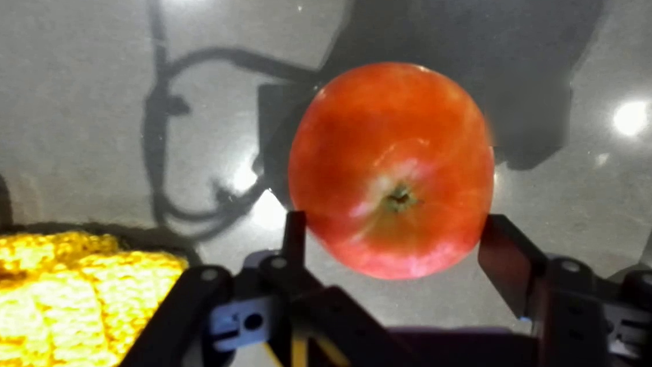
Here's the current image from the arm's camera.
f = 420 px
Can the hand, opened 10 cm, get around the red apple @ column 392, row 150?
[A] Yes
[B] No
[A] Yes
